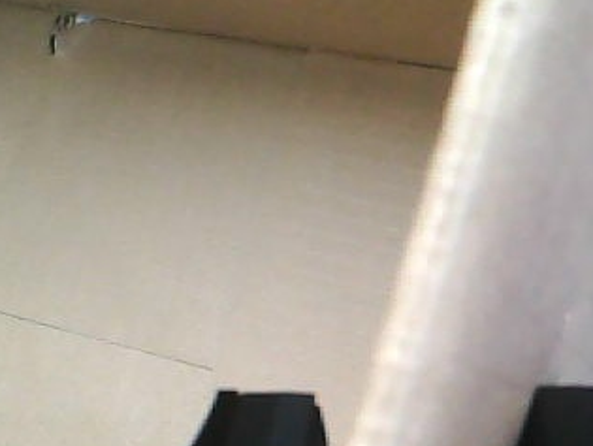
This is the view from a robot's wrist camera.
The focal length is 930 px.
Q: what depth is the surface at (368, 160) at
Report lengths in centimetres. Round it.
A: 34 centimetres
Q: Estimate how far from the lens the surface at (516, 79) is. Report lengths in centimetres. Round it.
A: 8 centimetres
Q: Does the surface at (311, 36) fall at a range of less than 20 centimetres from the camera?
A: no
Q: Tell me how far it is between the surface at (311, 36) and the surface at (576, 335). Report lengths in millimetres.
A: 232 millimetres
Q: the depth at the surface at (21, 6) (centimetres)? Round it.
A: 43 centimetres
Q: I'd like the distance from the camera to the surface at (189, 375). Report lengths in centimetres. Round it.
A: 35 centimetres
